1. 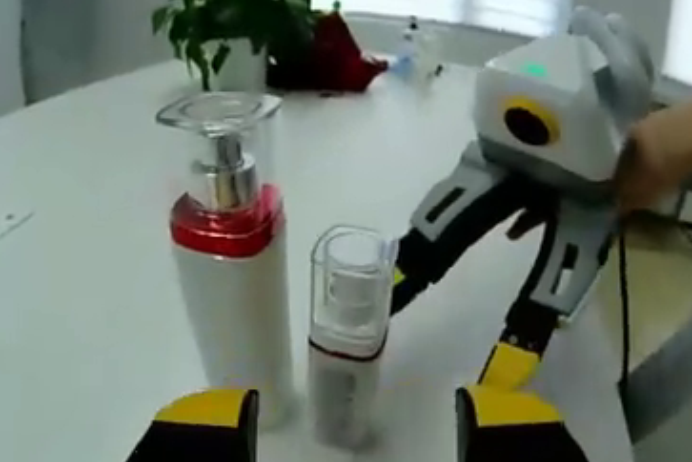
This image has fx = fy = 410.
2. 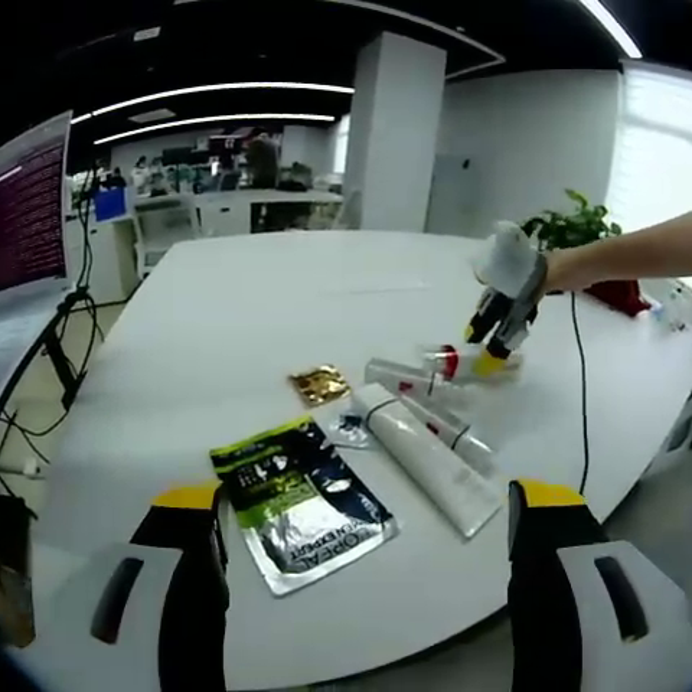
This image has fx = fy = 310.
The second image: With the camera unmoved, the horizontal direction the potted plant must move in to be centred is left.
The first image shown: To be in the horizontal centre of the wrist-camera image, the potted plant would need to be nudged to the right.
